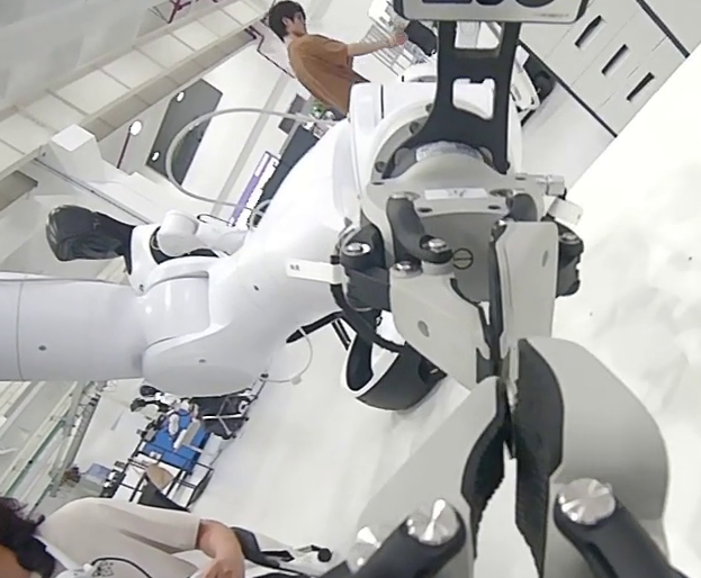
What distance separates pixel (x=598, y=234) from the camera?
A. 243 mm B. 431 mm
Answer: B. 431 mm
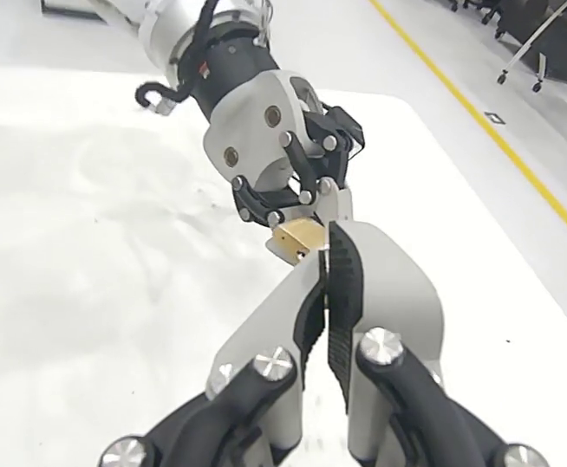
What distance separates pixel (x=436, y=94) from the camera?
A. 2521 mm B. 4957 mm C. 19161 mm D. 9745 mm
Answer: A. 2521 mm
